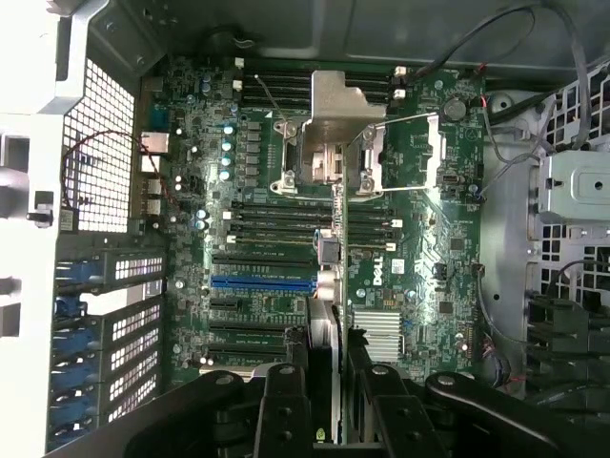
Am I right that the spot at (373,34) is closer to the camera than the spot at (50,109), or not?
No
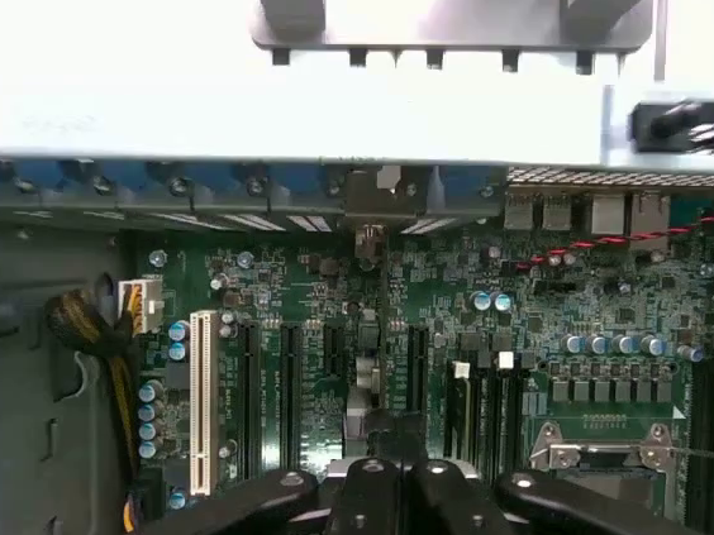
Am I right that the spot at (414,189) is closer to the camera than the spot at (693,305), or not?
Yes
